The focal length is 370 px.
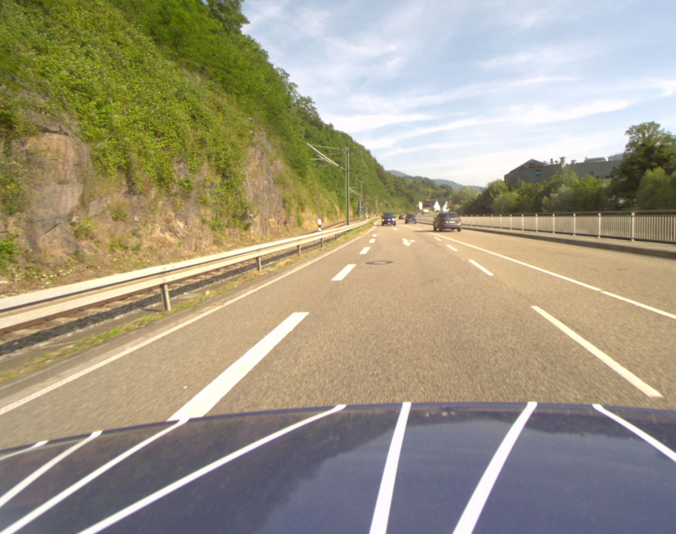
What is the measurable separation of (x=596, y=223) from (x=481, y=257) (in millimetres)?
7030

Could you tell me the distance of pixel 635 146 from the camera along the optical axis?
4359cm

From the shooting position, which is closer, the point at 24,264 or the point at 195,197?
the point at 24,264

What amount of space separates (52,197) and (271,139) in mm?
30351

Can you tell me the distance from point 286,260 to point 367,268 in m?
5.00

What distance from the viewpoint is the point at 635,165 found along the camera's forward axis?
43.1 m

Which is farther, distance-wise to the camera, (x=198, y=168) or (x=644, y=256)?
(x=198, y=168)

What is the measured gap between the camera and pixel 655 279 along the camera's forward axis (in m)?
7.48

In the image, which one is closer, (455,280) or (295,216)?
(455,280)

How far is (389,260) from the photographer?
1333 centimetres

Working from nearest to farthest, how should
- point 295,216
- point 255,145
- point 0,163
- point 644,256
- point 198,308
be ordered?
point 198,308, point 644,256, point 0,163, point 255,145, point 295,216

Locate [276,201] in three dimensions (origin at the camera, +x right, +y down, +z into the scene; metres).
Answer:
(-5.18, -6.01, 34.67)

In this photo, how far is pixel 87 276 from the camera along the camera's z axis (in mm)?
13325

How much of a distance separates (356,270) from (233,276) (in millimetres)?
3561

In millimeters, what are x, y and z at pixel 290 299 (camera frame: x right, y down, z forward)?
(-888, 619, 8119)

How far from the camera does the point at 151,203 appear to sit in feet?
58.9

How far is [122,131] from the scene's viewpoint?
16.3 metres

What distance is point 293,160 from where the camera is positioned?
1964 inches

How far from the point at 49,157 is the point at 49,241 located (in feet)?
8.23

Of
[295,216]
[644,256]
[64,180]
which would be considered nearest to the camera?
[644,256]

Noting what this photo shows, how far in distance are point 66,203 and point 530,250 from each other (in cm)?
1651

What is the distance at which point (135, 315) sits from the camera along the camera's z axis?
7699mm

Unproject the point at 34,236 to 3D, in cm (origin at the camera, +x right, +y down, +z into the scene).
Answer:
(-852, -103, 1257)
